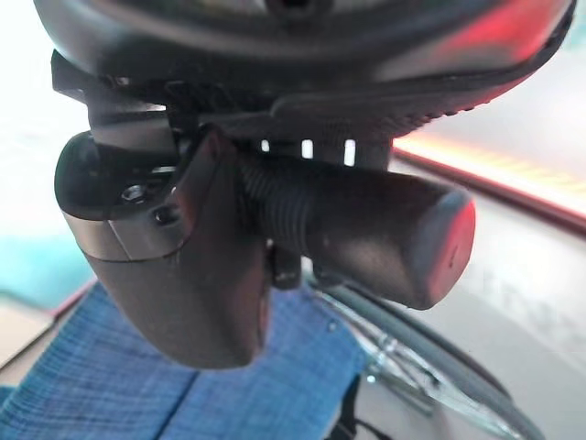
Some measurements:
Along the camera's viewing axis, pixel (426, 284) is 6.7 cm out.
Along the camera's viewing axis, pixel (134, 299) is 6.8 cm out.
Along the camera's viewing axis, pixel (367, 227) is 6.8 cm out.
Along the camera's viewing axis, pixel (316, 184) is 7.6 cm out.
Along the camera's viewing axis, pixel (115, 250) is 5.7 cm out.
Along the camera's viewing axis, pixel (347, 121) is 6.1 cm out.
